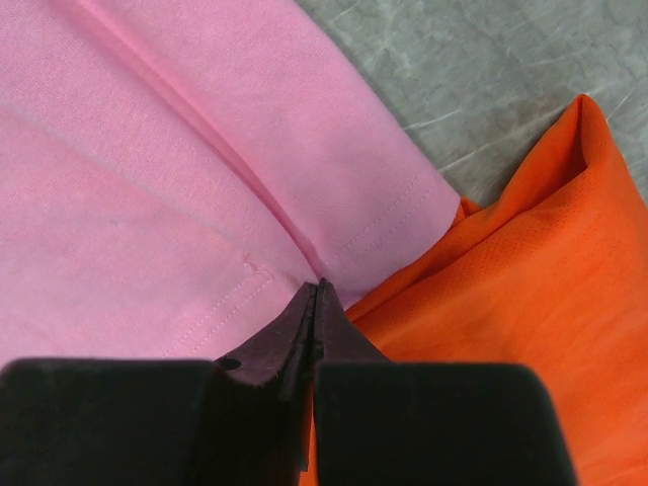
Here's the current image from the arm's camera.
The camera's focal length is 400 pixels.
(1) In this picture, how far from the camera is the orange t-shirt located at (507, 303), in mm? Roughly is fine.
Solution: 152 millimetres.
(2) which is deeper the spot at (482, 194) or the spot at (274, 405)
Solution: The spot at (482, 194).
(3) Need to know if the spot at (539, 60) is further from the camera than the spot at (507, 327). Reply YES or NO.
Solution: NO.
